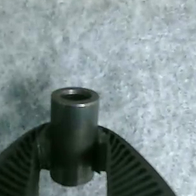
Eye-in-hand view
Is distance camera to the spot at pixel (88,68) smaller than 10 centimeters?
Answer: No.
Is distance camera to the spot at pixel (113,21) smaller than 39 centimeters?
Answer: Yes.
Is distance camera to the sleeve @ (74,132) smaller than 7 centimeters?
Answer: No.
Is distance camera to the spot at pixel (98,46) smaller than 7 centimeters?
Answer: No.
